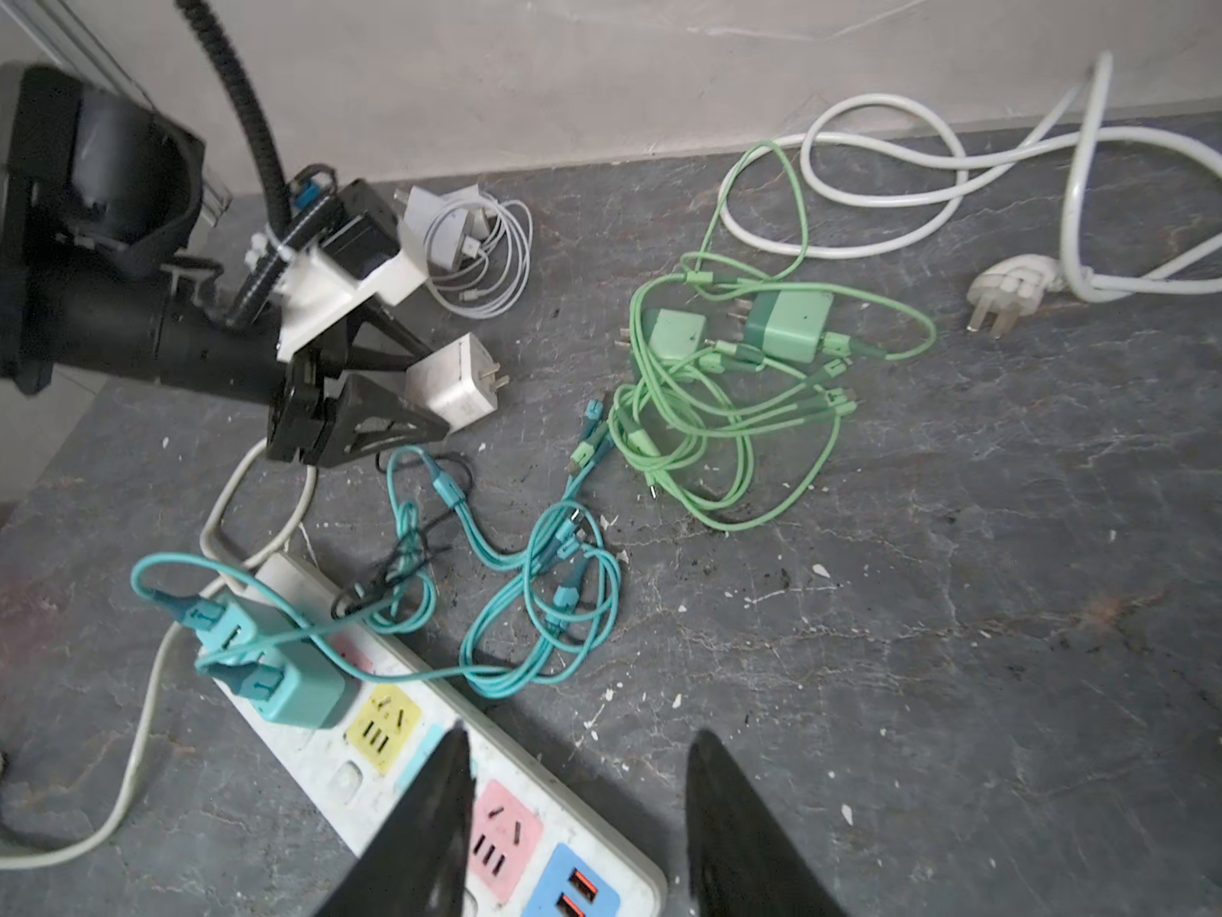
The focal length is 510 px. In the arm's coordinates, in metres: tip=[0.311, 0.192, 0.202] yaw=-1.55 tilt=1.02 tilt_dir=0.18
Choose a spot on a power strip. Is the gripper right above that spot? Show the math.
Power strip: pixel (553, 864)
Spot straight below the gripper: (675, 768)
Gap right in the picture ~ -0.055 m
Gap up in the picture ~ -0.034 m
Picture right, in the arm's axes = (cos(yaw), sin(yaw)) = (cos(-1.55), sin(-1.55)) = (0.021, -1.000)
Picture up, in the arm's axes = (-sin(yaw), cos(yaw)) = (1.000, 0.021)
Move = gap right * picture right + gap up * picture up = -0.055 * (0.021, -1.000) + (-0.034) * (1.000, 0.021) = (-0.035, 0.054) m
New position = tip + move = (0.311, 0.192) + (-0.035, 0.054) = (0.276, 0.246) m
Length of the move = sqrt((-0.035)**2 + 0.054**2) = 0.064 m
Lined up (within 0.02 m)? 0.064 >= 0.02, so no
